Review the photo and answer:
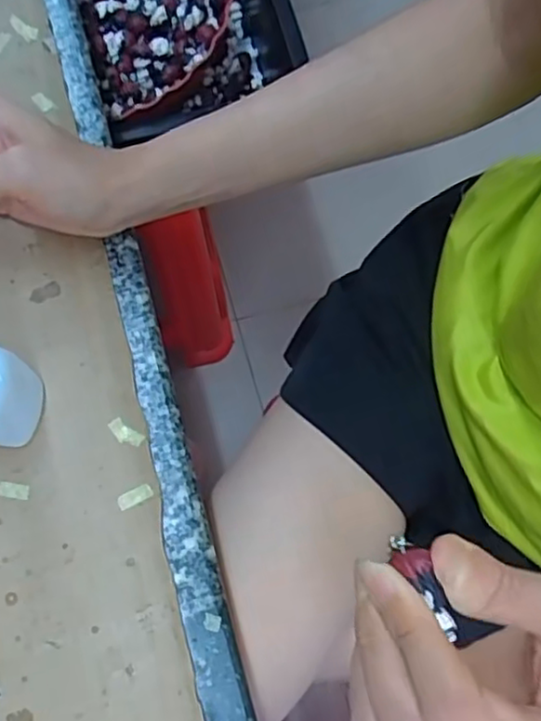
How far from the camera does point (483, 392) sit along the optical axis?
0.41m

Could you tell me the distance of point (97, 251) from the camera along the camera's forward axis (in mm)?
380

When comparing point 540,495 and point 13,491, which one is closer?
point 13,491

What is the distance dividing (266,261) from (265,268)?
0.042 ft

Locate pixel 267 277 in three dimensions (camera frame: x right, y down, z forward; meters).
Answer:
(-0.010, -0.131, 1.105)

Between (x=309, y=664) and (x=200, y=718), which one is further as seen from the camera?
(x=309, y=664)

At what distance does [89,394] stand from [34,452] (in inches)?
1.69

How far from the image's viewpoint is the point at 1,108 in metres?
0.33

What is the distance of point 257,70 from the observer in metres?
0.73

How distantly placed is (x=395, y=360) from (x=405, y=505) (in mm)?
103

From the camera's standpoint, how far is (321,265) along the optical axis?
1.15m

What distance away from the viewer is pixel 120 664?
11.82 inches

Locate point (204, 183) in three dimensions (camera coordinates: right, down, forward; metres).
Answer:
(-0.037, -0.095, 0.371)

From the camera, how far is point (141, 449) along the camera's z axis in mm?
341

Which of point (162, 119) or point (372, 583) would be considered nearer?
point (372, 583)

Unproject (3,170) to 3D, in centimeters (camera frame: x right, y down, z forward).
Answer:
(-12.8, -9.0, 31.5)

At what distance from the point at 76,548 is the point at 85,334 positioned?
11.9cm

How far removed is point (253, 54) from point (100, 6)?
6.65 inches

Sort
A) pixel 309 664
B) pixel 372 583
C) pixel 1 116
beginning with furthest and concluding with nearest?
pixel 309 664
pixel 1 116
pixel 372 583

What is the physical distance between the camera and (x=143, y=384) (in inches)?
14.21

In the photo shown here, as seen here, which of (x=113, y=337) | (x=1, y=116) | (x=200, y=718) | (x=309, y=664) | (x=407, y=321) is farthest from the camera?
(x=407, y=321)

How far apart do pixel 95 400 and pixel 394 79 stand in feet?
0.76

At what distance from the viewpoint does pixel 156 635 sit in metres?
0.31
